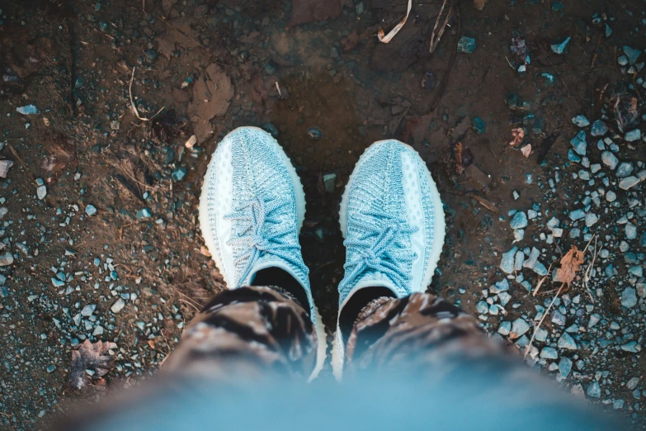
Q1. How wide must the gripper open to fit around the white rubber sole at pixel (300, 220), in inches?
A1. Somewhere near 5 inches.

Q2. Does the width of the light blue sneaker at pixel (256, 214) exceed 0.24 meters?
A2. no

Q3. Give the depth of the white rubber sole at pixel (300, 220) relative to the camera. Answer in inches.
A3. The depth is 22 inches.

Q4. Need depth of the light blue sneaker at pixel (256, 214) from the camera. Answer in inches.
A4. It's 21 inches away.

